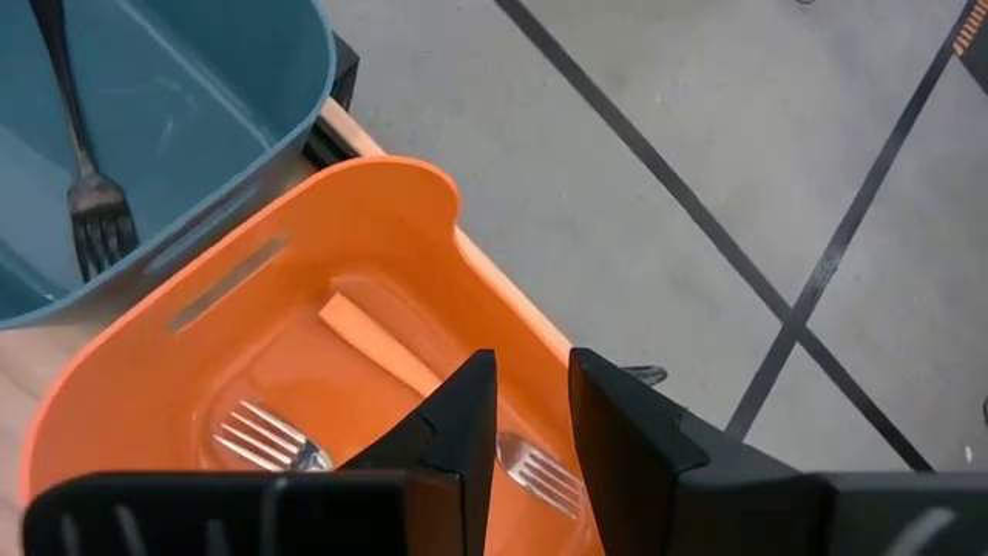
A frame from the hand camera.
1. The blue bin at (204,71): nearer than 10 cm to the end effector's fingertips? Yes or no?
No.
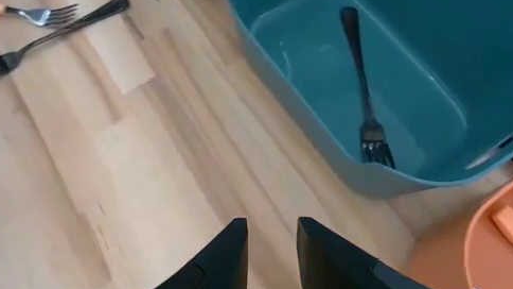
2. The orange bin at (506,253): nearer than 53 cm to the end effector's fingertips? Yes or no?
Yes.
